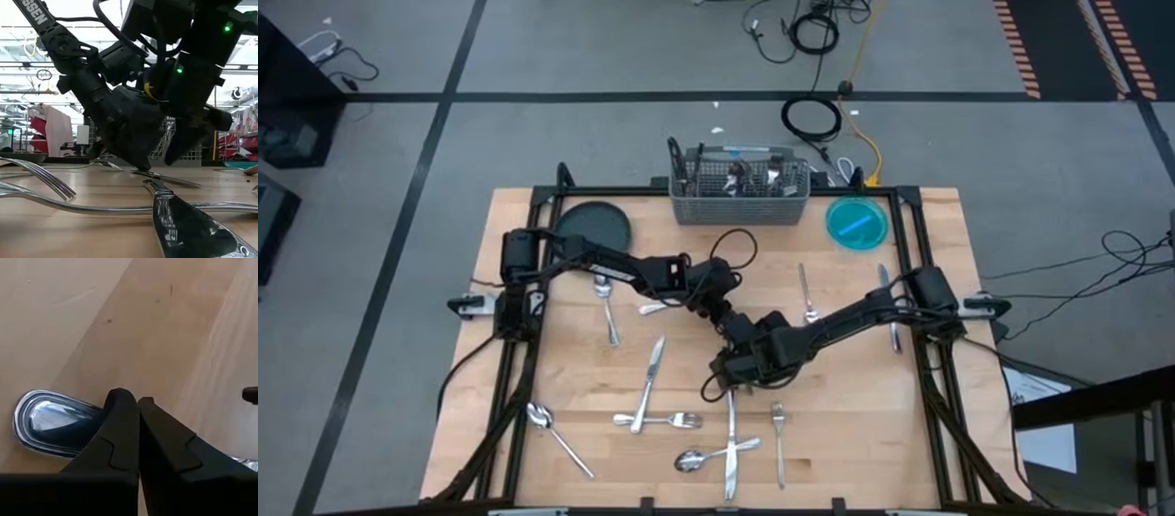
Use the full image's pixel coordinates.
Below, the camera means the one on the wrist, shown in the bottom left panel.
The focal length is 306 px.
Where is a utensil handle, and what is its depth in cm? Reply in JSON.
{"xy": [50, 421], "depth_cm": 8.9}
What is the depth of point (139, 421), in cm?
8.5
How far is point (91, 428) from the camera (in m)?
0.094
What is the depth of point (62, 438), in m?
0.091
